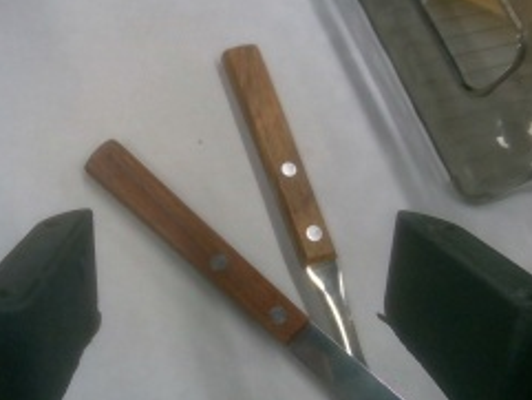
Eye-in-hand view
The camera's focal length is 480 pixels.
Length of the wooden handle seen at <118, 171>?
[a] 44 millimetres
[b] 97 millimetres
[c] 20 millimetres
[b]
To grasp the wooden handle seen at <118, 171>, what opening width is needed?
13 millimetres.
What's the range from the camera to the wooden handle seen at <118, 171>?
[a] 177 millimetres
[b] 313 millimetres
[a]
